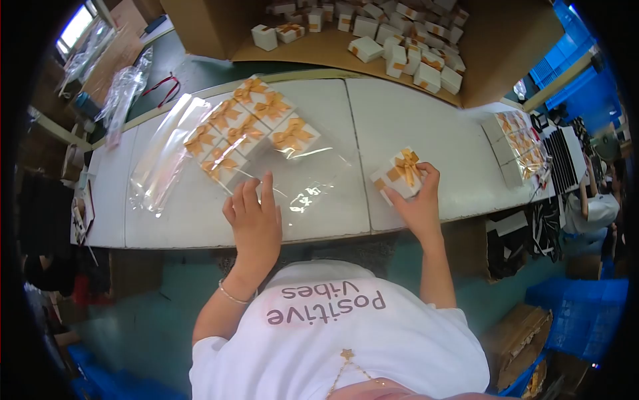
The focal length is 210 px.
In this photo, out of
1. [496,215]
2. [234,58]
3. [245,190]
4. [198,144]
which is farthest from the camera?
[496,215]

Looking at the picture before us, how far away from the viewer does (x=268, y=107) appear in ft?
1.162

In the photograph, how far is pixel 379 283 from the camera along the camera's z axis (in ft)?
0.941

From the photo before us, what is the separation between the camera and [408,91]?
0.474 meters

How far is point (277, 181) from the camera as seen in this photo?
409mm

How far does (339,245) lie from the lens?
611 mm

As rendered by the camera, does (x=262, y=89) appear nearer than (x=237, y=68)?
Yes

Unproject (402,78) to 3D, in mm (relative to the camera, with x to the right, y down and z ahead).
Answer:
(212, -347, 463)

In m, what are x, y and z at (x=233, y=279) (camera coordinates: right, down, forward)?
(-0.146, 0.119, 0.281)

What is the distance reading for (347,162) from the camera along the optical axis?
42.4 centimetres

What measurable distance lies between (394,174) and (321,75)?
34.2 centimetres

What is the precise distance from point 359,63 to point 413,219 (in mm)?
436

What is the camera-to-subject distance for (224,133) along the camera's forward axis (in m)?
0.343

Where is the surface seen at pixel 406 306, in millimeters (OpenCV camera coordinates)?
(114, 148, 250)

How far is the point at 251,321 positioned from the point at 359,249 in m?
0.418

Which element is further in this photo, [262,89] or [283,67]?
[283,67]

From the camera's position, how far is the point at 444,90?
1.494 ft

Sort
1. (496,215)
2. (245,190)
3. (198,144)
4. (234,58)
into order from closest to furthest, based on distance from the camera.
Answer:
1. (245,190)
2. (198,144)
3. (234,58)
4. (496,215)

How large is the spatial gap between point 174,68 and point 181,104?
27.5 centimetres

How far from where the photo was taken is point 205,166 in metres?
0.333

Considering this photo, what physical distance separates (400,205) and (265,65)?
511 millimetres

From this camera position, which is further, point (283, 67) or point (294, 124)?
point (283, 67)

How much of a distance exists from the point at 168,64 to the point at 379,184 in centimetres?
90.1
